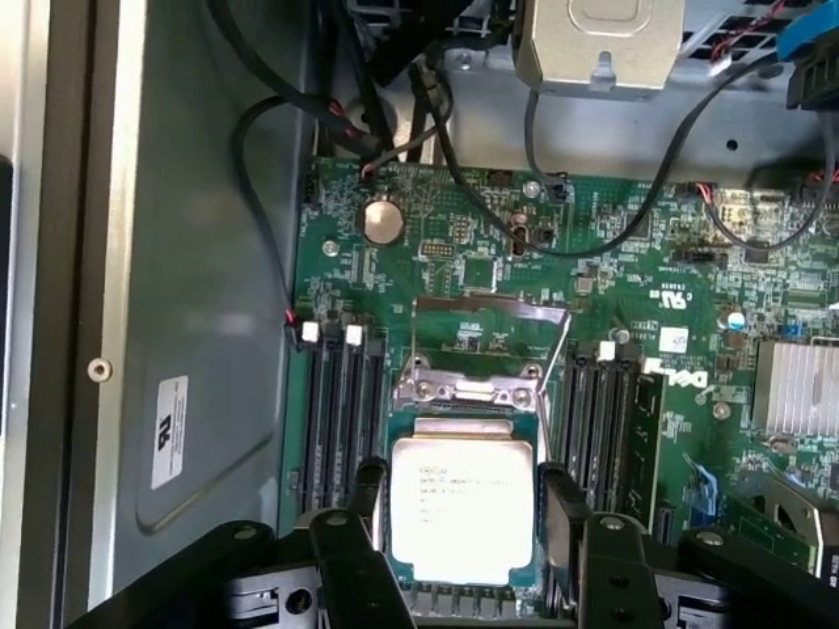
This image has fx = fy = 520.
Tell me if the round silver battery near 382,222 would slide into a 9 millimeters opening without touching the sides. No.
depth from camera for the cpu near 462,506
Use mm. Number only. 144
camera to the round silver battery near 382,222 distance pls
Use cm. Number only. 24.8
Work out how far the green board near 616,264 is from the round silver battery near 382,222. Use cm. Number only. 11.5
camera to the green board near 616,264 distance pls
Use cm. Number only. 25.0
